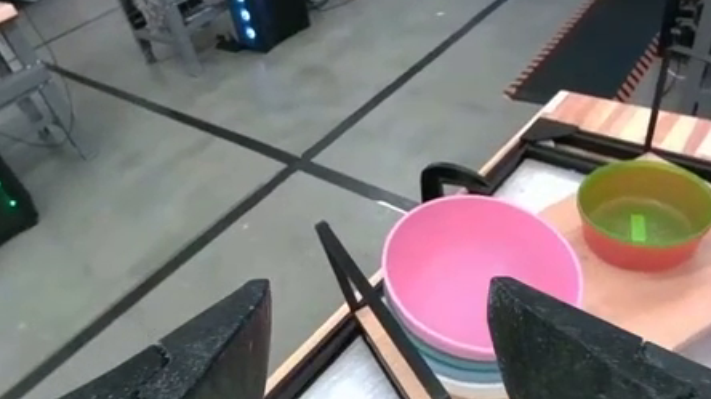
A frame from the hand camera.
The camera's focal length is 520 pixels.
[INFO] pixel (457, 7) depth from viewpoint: 3.183 m.
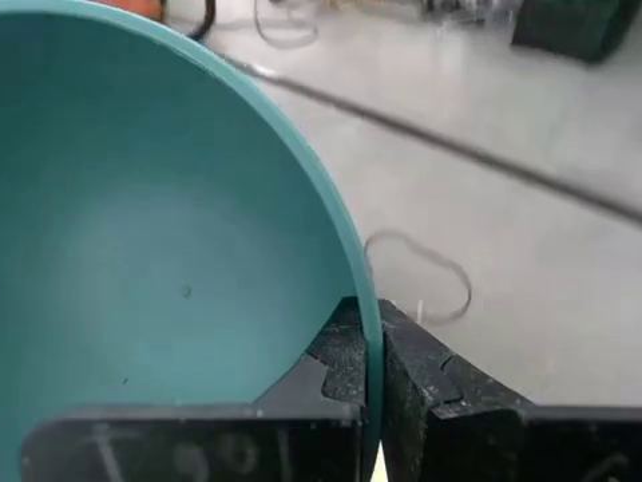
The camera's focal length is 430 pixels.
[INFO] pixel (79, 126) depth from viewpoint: 0.124 m.
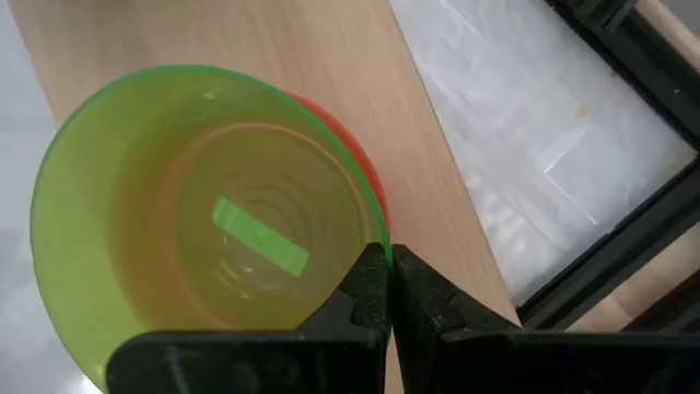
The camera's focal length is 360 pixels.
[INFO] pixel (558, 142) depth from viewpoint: 0.229 m.
